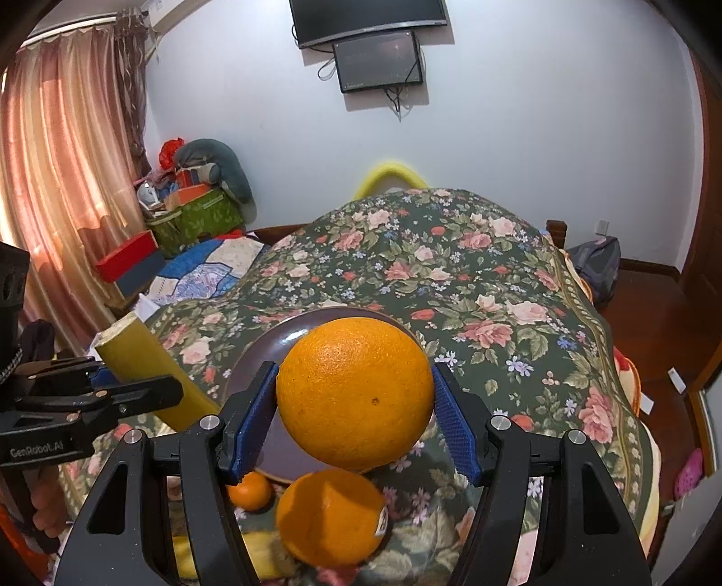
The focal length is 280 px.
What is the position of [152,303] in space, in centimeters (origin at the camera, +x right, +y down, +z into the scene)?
(-59.6, 2.8, 63.8)

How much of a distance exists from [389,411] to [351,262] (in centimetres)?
43.8

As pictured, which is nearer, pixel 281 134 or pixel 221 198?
pixel 281 134

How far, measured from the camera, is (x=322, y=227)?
643 mm

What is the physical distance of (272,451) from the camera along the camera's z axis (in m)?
0.194

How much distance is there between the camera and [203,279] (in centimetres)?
85.9

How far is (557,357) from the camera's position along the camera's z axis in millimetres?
228

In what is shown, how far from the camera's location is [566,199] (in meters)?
1.128

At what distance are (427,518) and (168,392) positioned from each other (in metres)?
0.176

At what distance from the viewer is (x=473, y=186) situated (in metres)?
1.266

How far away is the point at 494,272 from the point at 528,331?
152mm

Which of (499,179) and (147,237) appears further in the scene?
(499,179)

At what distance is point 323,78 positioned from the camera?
1.101 m

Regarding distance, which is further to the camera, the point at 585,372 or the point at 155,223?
the point at 155,223

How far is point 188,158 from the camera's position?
133.4 cm

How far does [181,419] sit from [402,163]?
1414mm

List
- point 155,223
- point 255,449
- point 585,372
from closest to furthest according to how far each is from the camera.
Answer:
1. point 255,449
2. point 585,372
3. point 155,223

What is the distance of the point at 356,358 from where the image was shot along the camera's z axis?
9.5 centimetres

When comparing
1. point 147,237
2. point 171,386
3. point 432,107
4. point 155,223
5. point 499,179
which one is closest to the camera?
point 171,386

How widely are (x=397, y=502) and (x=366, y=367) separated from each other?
12.9 cm

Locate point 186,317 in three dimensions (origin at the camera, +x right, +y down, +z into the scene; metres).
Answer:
(-0.274, 0.038, 0.378)

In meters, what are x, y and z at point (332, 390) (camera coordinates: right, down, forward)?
(-0.009, 0.033, 0.090)

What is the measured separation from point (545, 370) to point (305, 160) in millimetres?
1512
